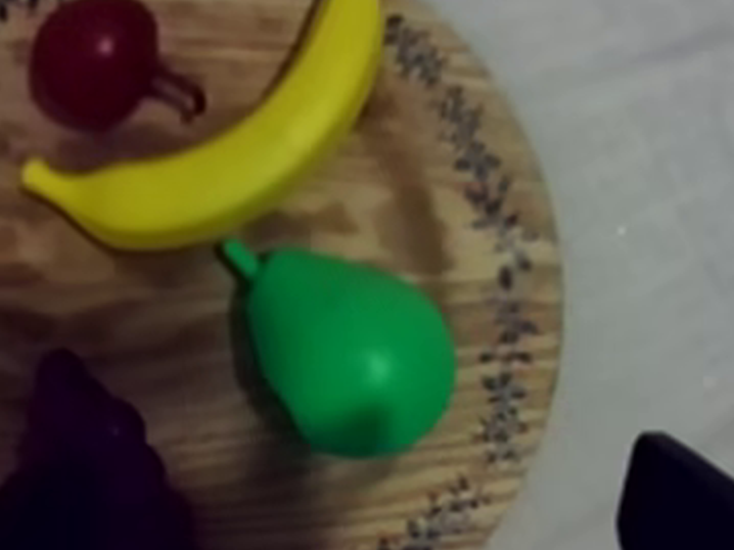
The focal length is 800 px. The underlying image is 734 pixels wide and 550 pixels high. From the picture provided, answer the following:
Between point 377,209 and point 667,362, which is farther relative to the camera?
point 667,362

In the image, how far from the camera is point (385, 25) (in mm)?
326

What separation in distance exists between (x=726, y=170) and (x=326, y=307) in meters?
0.231

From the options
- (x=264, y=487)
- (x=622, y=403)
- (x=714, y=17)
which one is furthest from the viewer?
(x=714, y=17)

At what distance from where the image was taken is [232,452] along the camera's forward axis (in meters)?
0.299

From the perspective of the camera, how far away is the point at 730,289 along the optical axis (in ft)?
1.184

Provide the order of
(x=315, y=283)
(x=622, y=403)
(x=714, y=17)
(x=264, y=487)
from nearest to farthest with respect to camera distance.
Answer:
(x=315, y=283)
(x=264, y=487)
(x=622, y=403)
(x=714, y=17)

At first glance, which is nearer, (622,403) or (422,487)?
(422,487)

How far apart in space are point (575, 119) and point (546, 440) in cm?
14.6

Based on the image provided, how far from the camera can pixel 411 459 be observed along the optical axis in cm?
31.0

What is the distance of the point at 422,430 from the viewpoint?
0.269 meters

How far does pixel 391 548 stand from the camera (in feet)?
0.993

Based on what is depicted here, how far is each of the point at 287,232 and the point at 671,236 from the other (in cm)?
18.1

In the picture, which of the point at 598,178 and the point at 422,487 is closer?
the point at 422,487

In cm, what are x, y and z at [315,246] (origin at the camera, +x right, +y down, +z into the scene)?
(-2.0, -1.1, 31.7)

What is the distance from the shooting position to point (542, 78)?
352mm

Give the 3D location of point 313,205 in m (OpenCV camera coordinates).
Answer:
(-0.021, -0.028, 0.318)

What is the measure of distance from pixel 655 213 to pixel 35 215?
0.274 meters

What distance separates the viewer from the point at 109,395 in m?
0.267

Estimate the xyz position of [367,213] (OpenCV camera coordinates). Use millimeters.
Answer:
(0, -25, 321)

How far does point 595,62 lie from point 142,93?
0.691 feet

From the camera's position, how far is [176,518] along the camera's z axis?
258 millimetres

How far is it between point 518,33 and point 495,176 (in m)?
0.077
